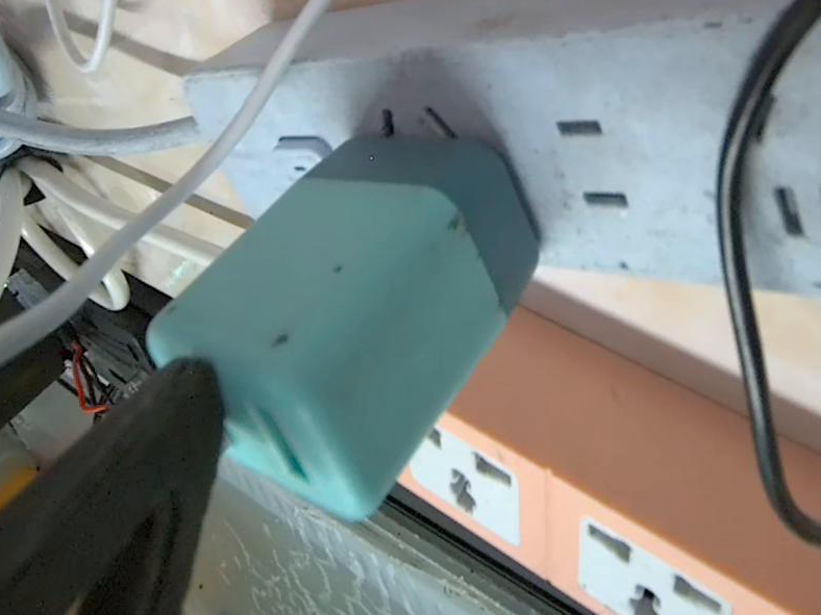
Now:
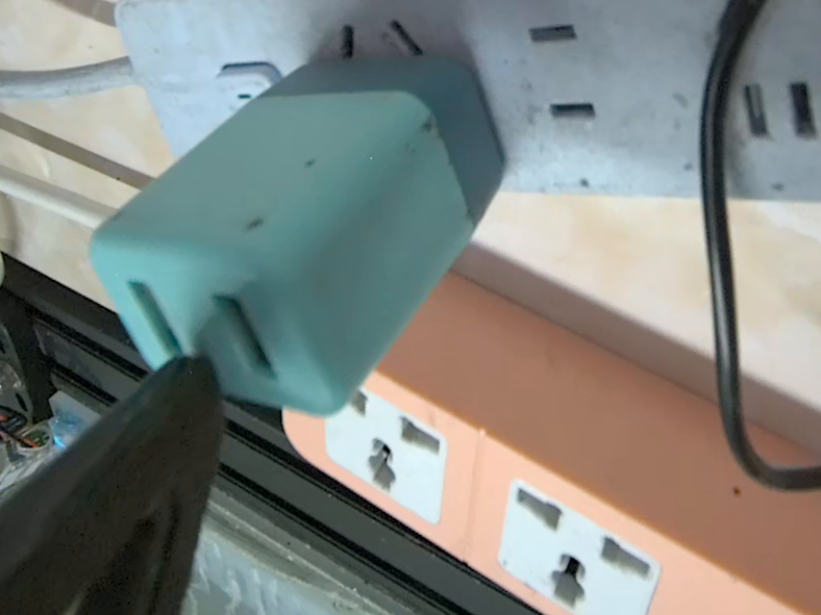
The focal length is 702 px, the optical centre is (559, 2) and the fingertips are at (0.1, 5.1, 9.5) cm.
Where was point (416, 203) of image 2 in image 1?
[441, 304]
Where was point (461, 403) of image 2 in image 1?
[526, 443]
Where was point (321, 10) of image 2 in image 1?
[360, 94]
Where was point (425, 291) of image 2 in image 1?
[458, 384]
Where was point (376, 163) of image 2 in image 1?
[399, 270]
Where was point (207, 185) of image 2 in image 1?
[248, 285]
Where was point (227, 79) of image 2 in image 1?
[284, 151]
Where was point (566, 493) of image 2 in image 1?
[632, 533]
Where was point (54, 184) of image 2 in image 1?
[159, 222]
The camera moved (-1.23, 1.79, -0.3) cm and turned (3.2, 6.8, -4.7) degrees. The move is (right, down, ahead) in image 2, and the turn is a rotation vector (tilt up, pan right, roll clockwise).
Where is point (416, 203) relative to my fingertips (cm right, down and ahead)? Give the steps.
Same point in image 1: (441, 304)
Lens distortion: small
Without the rotation = (441, 304) rotated by (-3.2, -6.8, 4.7) degrees = (321, 347)
Shift in y = 347 − 203 = 144 px
Pixels from centre = 347 − 2 = 345 px
Depth = (focal length × move down − pixels from centre × move ahead) ÷ shift = (702 × 1.79 − 345 × (-0.3)) ÷ 144 = (1256.58 − (-103.5)) ÷ 144 = 1360.08 ÷ 144 = 9.4 cm
Right of the camera ≈ -1.9 cm
Down from the camera ≈ 2.5 cm
From the fingertips = (right, down, depth) − fingertips = (-1.9, 2.5, 9.4) − (0.1, 5.1, 9.5) = (-2.0, -2.6, -0.1) cm
Between the fingers? no
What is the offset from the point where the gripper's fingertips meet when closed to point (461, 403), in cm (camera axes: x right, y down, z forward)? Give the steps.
Same point in image 1: (526, 443)
Lens distortion: small
Without the rotation = (526, 443) rotated by (-3.2, -6.8, 4.7) degrees = (399, 500)
Shift in y = 500 − 403 = 97 px
Pixels from centre = 500 − 2 = 498 px
Depth = (focal length × move down − pixels from centre × move ahead) ÷ shift = (702 × 1.79 − 498 × (-0.3)) ÷ 97 = (1256.58 − (-149.4)) ÷ 97 = 1405.98 ÷ 97 = 14.5 cm
Right of the camera ≈ -2.0 cm
Down from the camera ≈ 7.7 cm
From the fingertips = (right, down, depth) − fingertips = (-2.0, 7.7, 14.5) − (0.1, 5.1, 9.5) = (-2.1, 2.6, 5.0) cm
Between the fingers? no
